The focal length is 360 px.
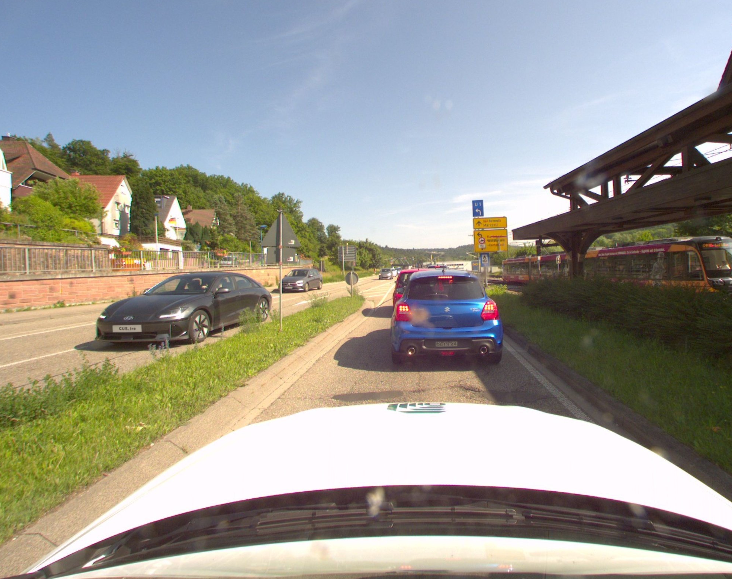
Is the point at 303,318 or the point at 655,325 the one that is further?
the point at 303,318

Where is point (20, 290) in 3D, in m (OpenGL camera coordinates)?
(-12.34, 0.02, -14.81)

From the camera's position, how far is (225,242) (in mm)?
68911

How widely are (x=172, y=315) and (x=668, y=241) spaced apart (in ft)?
76.4

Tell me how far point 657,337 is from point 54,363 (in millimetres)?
9911

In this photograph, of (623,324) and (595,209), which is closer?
(623,324)

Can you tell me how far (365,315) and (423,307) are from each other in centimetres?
649

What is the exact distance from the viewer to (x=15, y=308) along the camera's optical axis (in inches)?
578

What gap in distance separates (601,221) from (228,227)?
248ft

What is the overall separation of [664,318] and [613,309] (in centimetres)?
170

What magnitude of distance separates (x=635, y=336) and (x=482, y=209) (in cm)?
1357

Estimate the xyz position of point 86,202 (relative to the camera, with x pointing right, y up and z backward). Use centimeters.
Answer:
(-2057, 653, -2945)

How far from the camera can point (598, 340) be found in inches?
213

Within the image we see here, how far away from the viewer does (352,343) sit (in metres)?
7.46

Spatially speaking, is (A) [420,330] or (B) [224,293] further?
(B) [224,293]

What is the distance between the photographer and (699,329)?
451 cm

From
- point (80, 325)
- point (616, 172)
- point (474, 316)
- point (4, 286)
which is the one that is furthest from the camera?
point (4, 286)

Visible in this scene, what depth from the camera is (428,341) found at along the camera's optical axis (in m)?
5.06

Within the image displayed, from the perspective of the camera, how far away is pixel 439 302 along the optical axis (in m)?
5.23

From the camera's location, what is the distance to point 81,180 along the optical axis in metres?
29.2

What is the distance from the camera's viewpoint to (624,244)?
862 inches

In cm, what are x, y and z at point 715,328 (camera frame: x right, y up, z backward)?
(457, -52, -417)

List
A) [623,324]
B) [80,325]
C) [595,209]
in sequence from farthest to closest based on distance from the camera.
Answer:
[80,325] → [595,209] → [623,324]
